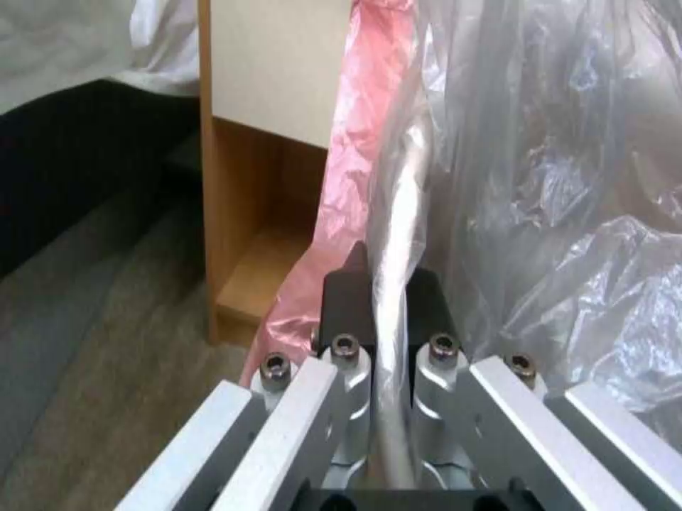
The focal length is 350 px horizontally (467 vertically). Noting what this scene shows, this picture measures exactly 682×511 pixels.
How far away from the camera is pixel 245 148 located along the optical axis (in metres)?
0.500

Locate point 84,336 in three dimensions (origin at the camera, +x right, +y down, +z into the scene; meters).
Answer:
(-0.377, 0.088, 0.503)

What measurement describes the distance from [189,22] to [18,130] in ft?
0.707

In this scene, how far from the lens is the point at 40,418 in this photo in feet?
1.404

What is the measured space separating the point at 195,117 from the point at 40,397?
0.339 meters

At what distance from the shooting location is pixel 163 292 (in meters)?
0.589

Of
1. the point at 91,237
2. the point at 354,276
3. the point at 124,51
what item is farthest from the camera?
the point at 91,237

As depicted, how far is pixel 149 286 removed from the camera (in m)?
0.593

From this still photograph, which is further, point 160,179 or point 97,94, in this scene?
point 160,179

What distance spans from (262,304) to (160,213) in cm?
33.7

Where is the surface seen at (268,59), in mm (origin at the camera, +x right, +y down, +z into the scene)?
(-75, -151, 356)

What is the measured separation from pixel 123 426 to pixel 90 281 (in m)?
0.178

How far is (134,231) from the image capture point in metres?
0.630

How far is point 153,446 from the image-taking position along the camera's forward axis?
1.414ft

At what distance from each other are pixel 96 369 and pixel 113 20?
0.389 m

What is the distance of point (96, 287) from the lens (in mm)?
526

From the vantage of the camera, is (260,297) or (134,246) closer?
(260,297)

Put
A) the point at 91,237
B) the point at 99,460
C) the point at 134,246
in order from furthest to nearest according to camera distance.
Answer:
the point at 134,246 → the point at 91,237 → the point at 99,460

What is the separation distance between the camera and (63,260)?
445mm

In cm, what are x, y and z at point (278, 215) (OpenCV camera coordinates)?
(-12.5, -6.0, 68.5)

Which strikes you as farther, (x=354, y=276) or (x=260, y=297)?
(x=260, y=297)

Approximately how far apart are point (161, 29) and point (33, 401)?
0.363 metres

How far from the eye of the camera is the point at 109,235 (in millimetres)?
547
